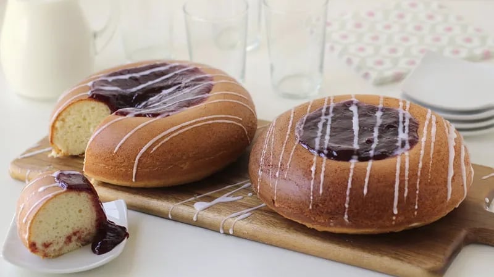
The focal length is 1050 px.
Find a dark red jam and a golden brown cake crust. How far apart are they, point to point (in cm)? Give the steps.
Dark red jam: at (366, 132), depth ~ 110.3 cm
Golden brown cake crust: at (378, 180), depth ~ 104.3 cm
Difference in the image plane ~ 4.9 cm
Depth difference = 110.3 - 104.3 = 6.0 cm
Distance = sqrt(difference in the image plane**2 + depth difference**2) = sqrt(4.9**2 + 6.0**2) = 7.7 cm
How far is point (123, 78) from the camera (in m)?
1.26
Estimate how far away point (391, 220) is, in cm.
104.5
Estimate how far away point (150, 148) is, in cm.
113.7
